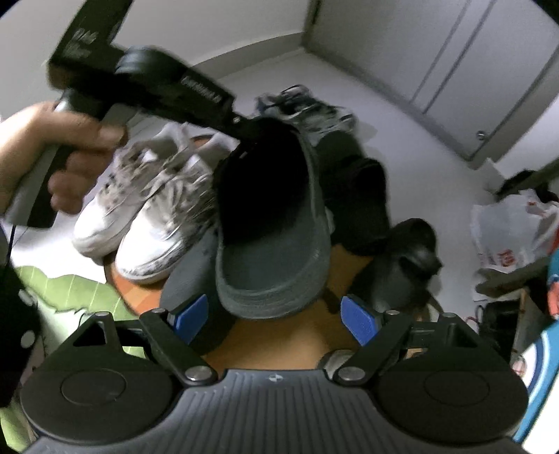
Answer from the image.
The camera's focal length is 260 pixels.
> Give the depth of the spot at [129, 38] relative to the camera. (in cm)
Close to 34.6 cm.
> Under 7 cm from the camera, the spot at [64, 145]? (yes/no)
no
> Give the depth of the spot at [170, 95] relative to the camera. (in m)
Close to 0.145 m.
